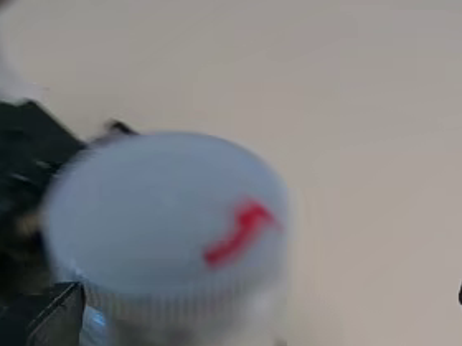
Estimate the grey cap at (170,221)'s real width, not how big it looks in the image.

4.9 cm

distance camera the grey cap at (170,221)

13.2 cm

